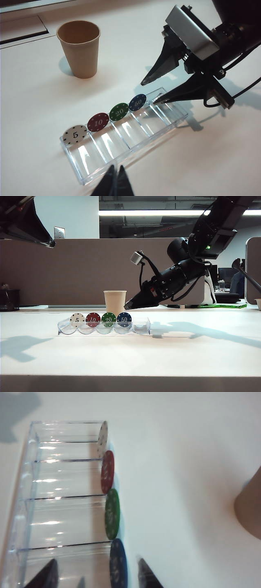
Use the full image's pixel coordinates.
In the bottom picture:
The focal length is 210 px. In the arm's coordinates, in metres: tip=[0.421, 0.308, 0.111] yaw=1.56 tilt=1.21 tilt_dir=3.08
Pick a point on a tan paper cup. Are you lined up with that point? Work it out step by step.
Tan paper cup: at (248, 510)
Where the gripper would land if it went straight down: (92, 586)
Gap right in the image ≈ 0.124 m
Gap up in the image ≈ 0.059 m
Image right, in the arm's axes = (cos(yaw), sin(yaw)) = (cos(1.56), sin(1.56)) = (0.011, 1.000)
Image up, in the arm's axes = (-sin(yaw), cos(yaw)) = (-1.000, 0.011)
Move = gap right × image right + gap up × image up = 0.124 × (0.011, 1.000) + 0.059 × (-1.000, 0.011) = (-0.058, 0.125) m
Goal = tip + move = (0.421, 0.308) + (-0.058, 0.125) = (0.363, 0.433) m
Length of the move = √((-0.058)² + 0.125²) = 0.138 m
Lined up (within 0.02 m)? 0.138 ≥ 0.02, so no
